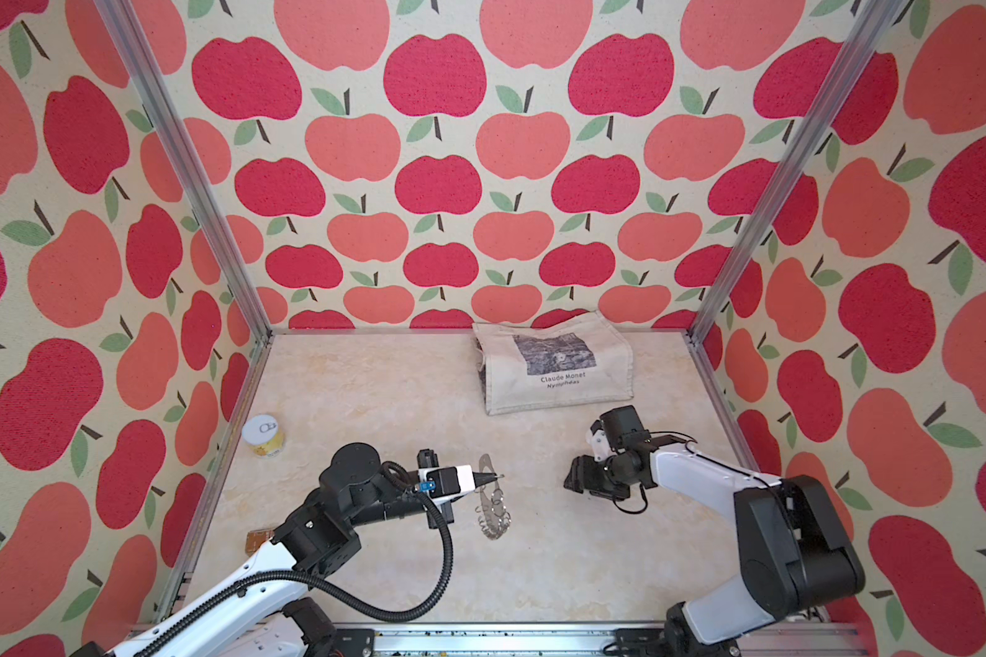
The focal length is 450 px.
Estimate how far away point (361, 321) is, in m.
1.279
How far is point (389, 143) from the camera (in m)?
0.920
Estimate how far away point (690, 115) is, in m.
0.876
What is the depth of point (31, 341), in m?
0.589
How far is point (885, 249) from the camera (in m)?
0.719
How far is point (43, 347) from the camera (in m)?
0.607
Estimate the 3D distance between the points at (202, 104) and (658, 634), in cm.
125.1
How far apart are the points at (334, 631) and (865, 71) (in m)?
1.262
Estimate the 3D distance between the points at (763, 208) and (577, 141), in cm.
43.1
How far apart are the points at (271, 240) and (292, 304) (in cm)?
19.8
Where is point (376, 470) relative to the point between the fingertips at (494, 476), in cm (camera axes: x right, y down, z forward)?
-14.4, -3.3, -11.6
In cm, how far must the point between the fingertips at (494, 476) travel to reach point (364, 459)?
19.7
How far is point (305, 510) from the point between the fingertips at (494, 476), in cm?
25.2
